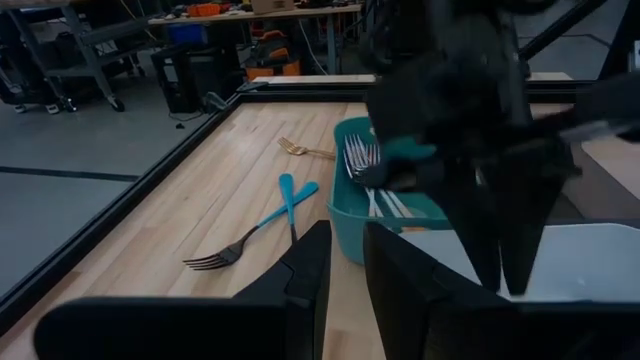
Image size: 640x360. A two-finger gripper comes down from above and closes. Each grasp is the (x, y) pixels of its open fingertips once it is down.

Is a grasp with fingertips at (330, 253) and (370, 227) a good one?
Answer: Yes

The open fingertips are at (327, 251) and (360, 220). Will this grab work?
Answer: Yes

